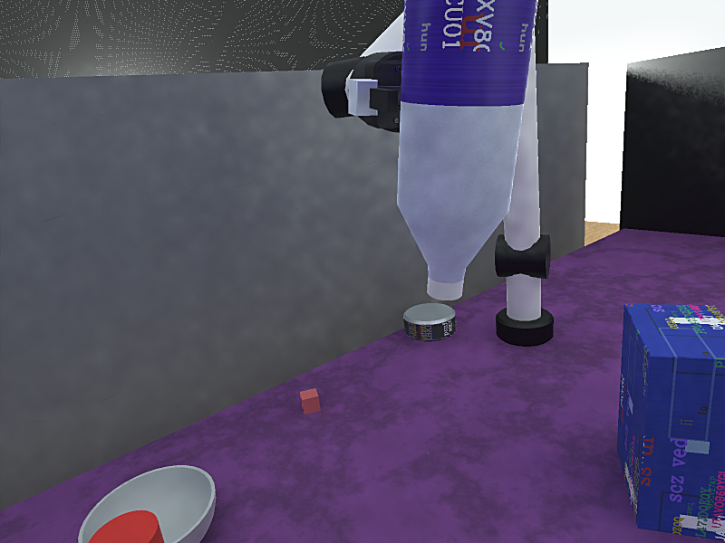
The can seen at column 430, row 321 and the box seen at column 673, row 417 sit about 41.1 cm from each other.
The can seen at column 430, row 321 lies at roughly 73.6 cm from the camera.
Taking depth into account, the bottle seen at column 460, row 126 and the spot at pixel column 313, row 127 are 50.1 cm apart.
